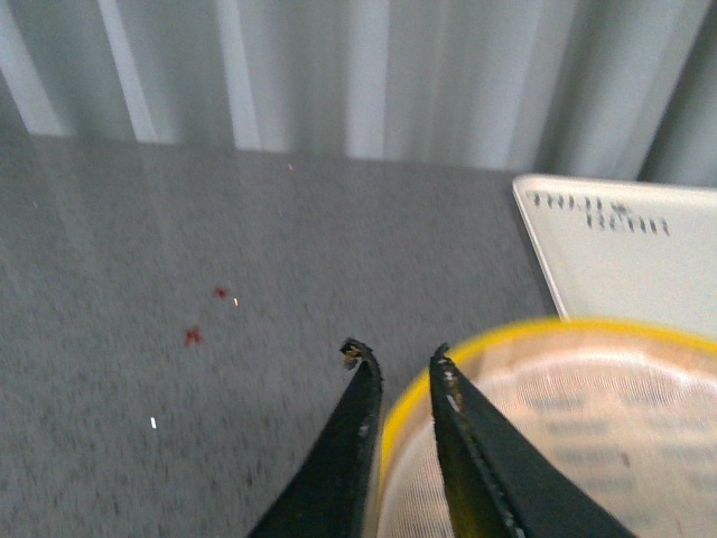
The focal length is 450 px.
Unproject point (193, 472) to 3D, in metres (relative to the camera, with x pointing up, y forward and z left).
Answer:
(-0.094, 0.213, 0.079)

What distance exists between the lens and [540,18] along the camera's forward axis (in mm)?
447

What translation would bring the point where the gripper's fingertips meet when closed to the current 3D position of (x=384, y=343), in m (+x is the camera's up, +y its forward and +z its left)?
(-0.023, 0.192, -0.009)

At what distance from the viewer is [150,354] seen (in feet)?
0.909

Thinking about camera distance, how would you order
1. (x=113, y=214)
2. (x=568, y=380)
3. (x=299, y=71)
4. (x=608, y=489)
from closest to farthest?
(x=608, y=489) < (x=568, y=380) < (x=113, y=214) < (x=299, y=71)

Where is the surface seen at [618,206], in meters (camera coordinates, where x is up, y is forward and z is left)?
(0.076, 0.489, -0.287)

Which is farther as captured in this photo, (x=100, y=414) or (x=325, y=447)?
(x=100, y=414)

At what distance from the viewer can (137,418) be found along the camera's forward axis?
9.32 inches

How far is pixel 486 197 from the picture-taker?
1.653 ft

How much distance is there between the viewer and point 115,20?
505 mm

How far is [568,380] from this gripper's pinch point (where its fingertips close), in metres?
0.157

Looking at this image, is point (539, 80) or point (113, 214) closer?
point (113, 214)

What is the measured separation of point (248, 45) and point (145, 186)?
0.656 ft

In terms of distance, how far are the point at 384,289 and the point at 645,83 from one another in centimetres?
36.7

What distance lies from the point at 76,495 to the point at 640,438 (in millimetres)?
260

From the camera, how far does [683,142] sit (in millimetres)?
515

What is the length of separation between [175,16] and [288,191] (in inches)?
9.48

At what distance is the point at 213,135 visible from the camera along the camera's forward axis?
1.953 feet

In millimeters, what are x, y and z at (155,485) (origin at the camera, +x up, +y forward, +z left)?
(-98, 207, 94)

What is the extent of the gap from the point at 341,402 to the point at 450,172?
20.83 inches

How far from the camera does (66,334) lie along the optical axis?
0.289m

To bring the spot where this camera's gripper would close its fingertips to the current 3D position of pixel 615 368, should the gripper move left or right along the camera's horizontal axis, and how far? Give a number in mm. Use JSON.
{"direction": "right", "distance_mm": 120}

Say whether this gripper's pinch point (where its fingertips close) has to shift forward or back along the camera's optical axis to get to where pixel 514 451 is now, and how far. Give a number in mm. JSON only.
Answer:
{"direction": "back", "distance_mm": 32}

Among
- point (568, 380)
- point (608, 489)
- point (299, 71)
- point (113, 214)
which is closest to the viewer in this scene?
point (608, 489)

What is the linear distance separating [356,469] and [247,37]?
21.58 inches

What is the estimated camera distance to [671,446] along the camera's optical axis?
0.204 metres

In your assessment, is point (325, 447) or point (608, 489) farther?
point (608, 489)
